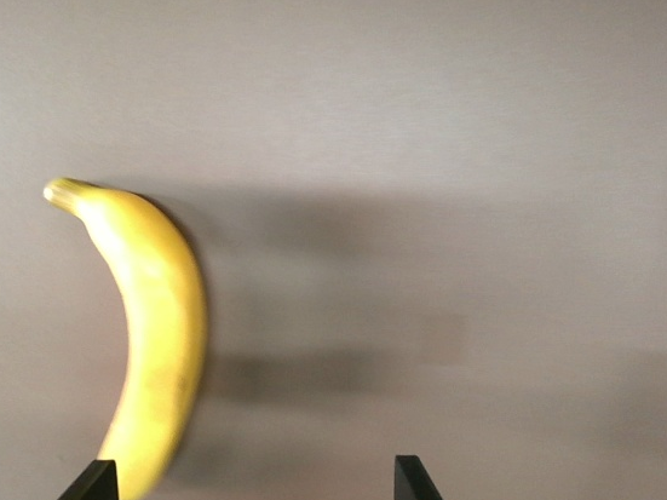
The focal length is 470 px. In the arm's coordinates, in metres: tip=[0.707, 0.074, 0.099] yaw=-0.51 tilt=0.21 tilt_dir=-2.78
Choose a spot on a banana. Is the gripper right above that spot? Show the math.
Banana: at (157, 333)
Spot straight below the gripper: (294, 355)
Gap right in the picture ≈ -0.064 m
Gap up in the picture ≈ 0.024 m
Picture right, in the arm's axes = (cos(yaw), sin(yaw)) = (cos(-0.51), sin(-0.51)) = (0.873, -0.488)
Picture up, in the arm's axes = (-sin(yaw), cos(yaw)) = (0.488, 0.873)
Move = gap right · picture right + gap up · picture up = -0.064 · (0.873, -0.488) + 0.024 · (0.488, 0.873) = (-0.044, 0.052) m
Goal = tip + move = (0.707, 0.074) + (-0.044, 0.052) = (0.663, 0.126) m
Distance to move = √((-0.044)² + 0.052²) = 0.068 m
Lined up (within 0.02 m)? 0.068 ≥ 0.02, so no
